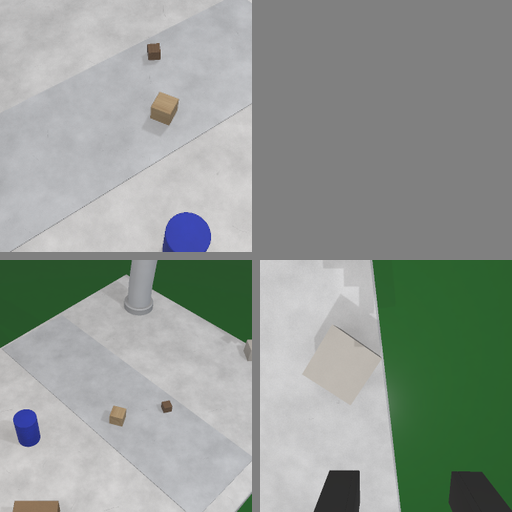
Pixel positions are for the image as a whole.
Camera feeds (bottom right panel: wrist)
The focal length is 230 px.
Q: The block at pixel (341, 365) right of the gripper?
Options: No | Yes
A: No
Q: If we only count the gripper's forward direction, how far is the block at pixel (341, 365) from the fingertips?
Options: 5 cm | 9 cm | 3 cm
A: 9 cm
